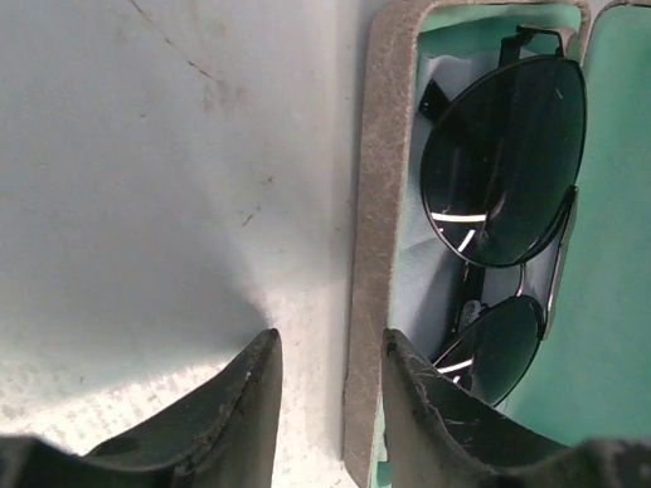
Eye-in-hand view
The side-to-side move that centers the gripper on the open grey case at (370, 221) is 0.011 m right.
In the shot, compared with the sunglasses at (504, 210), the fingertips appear lower.
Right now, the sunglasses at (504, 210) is 0.060 m from the gripper tips.
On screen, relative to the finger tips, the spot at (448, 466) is lower.
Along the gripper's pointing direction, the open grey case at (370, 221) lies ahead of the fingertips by 0.019 m.
